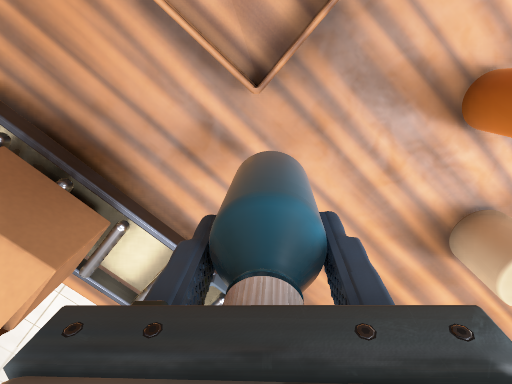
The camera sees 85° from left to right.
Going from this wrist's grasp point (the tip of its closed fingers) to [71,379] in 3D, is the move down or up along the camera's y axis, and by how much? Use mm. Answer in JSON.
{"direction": "down", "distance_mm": 18}

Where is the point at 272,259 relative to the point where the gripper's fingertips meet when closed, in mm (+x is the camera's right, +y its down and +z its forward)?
(-2, 3, -60)

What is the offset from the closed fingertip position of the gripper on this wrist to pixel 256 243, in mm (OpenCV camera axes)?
(-8, -2, -56)

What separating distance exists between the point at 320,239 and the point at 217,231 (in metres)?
0.045

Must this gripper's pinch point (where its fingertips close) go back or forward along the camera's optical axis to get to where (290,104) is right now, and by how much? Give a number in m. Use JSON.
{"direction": "forward", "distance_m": 0.119}

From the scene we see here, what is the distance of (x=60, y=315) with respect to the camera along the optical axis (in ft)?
0.245

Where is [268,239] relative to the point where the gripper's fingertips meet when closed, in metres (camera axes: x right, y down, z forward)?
(-0.003, -0.003, -0.056)

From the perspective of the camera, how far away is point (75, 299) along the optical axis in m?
1.430

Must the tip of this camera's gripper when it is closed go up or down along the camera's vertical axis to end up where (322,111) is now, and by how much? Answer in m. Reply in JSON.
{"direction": "up", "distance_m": 0.102}

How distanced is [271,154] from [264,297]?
120mm

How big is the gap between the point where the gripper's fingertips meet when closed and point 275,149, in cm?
15.2

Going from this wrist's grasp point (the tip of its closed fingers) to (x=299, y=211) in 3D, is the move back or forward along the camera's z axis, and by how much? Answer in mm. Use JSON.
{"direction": "back", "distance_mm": 45}

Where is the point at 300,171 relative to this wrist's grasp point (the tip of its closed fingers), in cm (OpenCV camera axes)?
(2.0, -3.4, 1.4)

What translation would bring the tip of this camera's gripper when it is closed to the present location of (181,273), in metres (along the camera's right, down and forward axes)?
(-0.037, 0.011, -0.053)

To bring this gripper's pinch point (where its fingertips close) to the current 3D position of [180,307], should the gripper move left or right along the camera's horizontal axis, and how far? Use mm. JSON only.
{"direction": "left", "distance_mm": 28}

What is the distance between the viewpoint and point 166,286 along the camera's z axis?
10.2cm

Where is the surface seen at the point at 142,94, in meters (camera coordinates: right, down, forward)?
(-0.116, -0.100, 0.285)

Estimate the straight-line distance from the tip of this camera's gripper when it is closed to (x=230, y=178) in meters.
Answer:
0.160

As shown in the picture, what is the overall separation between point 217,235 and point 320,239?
0.044m

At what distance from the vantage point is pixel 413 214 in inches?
12.48
